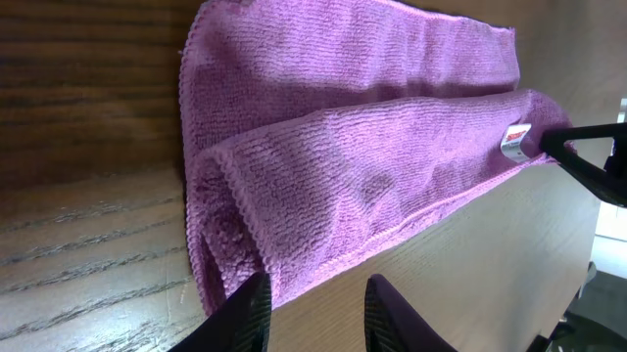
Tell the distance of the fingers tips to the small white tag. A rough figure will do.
About 23 cm

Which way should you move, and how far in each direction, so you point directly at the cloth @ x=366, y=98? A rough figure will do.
Right by 3 cm, up by 4 cm

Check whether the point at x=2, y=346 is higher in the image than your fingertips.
No

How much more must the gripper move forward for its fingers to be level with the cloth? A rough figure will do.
About 10 cm

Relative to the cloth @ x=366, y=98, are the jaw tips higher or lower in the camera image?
Lower

